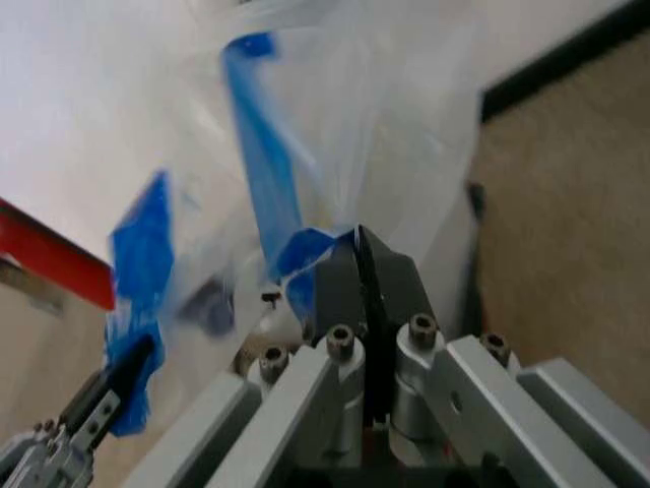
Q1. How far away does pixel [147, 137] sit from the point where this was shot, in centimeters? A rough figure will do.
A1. Its depth is about 61 cm.

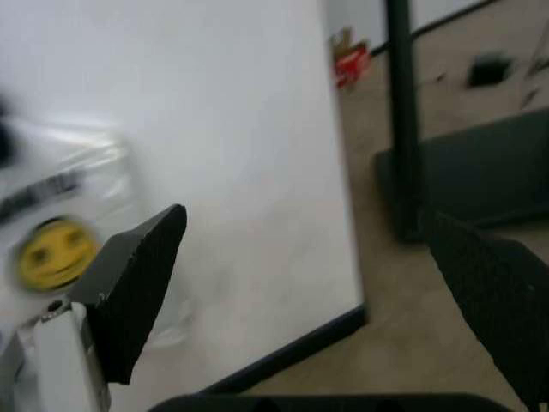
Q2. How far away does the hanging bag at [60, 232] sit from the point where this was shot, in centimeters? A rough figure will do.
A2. Its depth is about 45 cm.

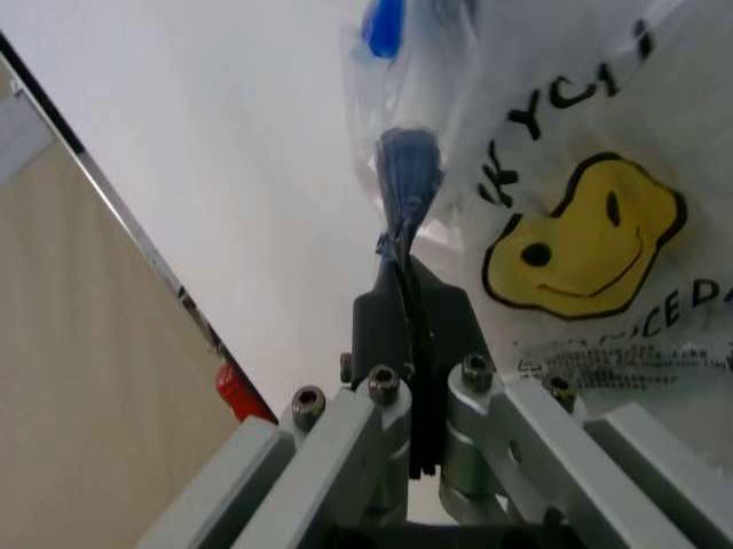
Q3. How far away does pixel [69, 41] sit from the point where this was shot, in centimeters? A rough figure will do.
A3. Its depth is about 61 cm.

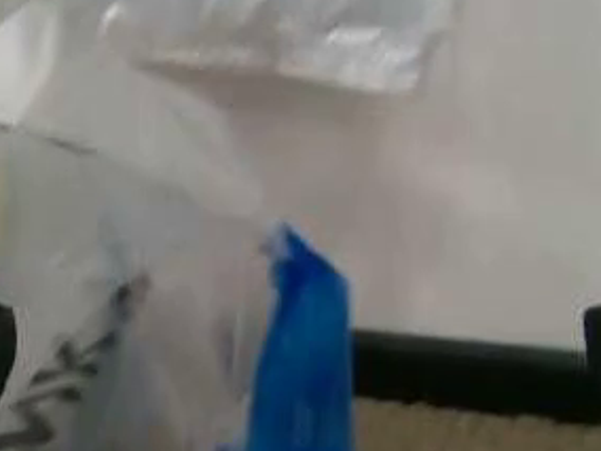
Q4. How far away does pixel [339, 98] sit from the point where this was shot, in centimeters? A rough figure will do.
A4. Its depth is about 43 cm.

